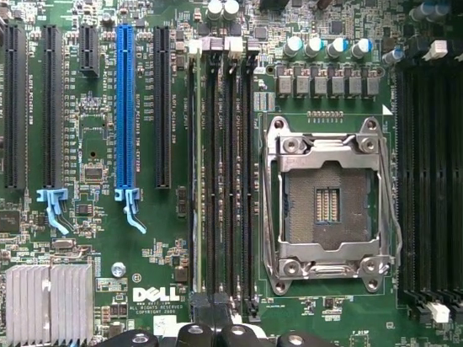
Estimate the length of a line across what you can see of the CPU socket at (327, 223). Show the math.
True span ≈ 8.4 cm
Edges: (326, 133), (328, 278)
Span in the image = √((328 - 326)² + (278 - 133)²) = 145 px
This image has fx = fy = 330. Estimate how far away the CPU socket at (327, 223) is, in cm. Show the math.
Distance from the camera = focal length · true span / span in the image = 330 · 8.4 / 145 = 19.1 cm
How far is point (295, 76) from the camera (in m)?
0.19
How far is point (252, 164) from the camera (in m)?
0.19
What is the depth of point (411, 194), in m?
0.20
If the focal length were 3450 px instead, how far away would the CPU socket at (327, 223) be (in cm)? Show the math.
Distance from the camera = focal length · true span / span in the image = 3450 · 8.4 / 145 = 199.9 cm
